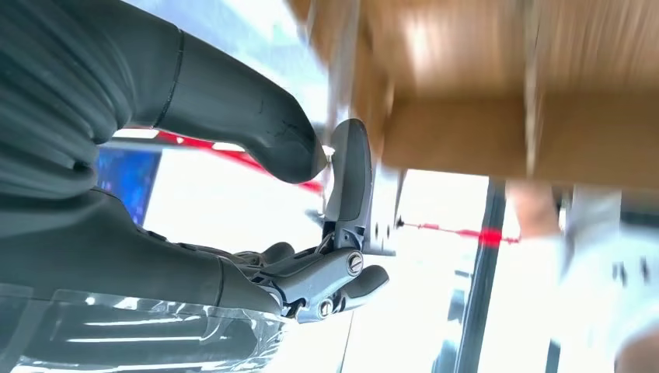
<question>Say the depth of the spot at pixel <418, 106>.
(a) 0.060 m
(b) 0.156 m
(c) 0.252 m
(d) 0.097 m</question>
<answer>(c) 0.252 m</answer>
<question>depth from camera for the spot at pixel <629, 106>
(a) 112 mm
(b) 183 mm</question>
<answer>(b) 183 mm</answer>
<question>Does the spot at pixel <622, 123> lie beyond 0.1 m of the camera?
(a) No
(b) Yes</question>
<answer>(b) Yes</answer>
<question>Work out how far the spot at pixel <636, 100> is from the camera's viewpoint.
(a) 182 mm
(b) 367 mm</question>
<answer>(a) 182 mm</answer>
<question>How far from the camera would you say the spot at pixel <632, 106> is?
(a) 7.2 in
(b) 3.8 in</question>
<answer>(a) 7.2 in</answer>
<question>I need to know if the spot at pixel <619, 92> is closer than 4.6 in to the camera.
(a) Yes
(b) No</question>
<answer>(b) No</answer>
